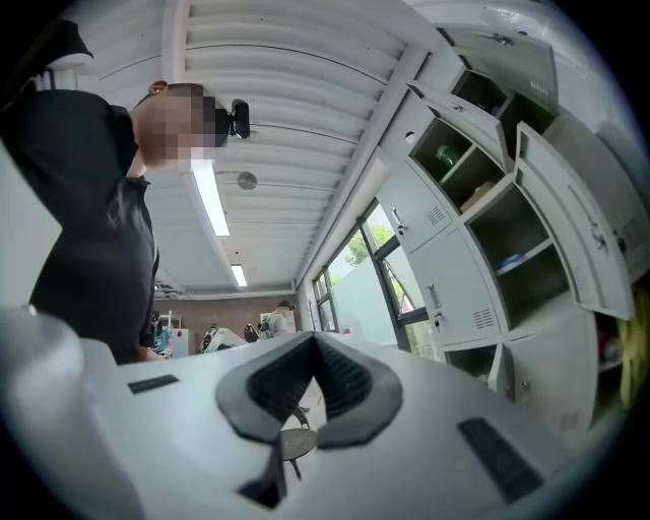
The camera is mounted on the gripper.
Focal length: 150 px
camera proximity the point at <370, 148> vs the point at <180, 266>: the point at <370, 148>
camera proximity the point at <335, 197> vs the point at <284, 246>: the point at <335, 197>
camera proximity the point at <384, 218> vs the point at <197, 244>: the point at <384, 218>
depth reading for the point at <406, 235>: 0.72 metres
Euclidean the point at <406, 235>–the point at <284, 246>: 2.78 metres
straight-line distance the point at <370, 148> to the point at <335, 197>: 0.86 metres
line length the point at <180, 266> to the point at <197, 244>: 1.23 metres
